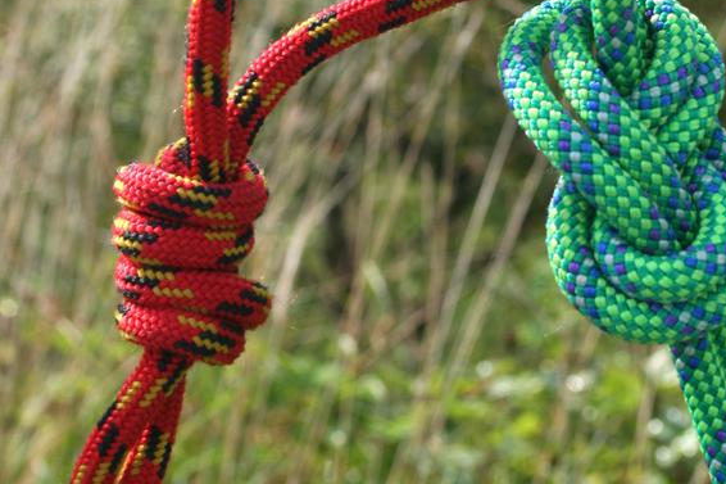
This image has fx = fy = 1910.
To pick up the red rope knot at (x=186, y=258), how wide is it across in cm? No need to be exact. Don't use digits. three centimetres
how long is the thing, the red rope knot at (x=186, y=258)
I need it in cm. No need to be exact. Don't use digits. five centimetres
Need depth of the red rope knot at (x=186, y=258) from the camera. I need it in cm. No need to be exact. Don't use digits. forty-four centimetres
